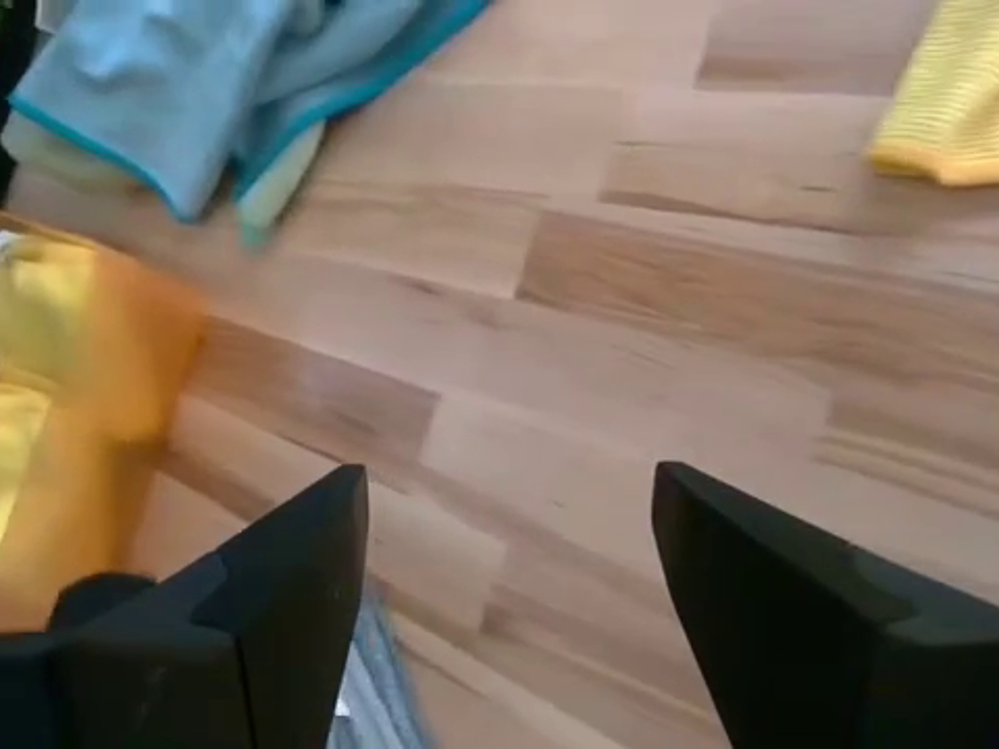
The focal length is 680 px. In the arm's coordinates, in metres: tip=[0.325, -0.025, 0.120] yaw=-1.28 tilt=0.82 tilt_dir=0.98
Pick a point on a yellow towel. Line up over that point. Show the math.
Yellow towel: pixel (997, 115)
Where the gripper would land: (714, 515)
Gap right in the picture ≈ 0.088 m
Gap up in the picture ≈ 0.109 m
Picture right, in the arm's axes = (cos(yaw), sin(yaw)) = (cos(-1.28), sin(-1.28)) = (0.287, -0.958)
Picture up, in the arm's axes = (-sin(yaw), cos(yaw)) = (0.958, 0.287)
Move = gap right × picture right + gap up × picture up = 0.088 × (0.287, -0.958) + 0.109 × (0.958, 0.287) = (0.130, -0.053) m
New position = tip + move = (0.325, -0.025) + (0.130, -0.053) = (0.455, -0.078) m
Distance to move = √(0.130² + (-0.053)²) = 0.140 m
Already lined up (within 0.02 m)? 0.140 ≥ 0.02, so no
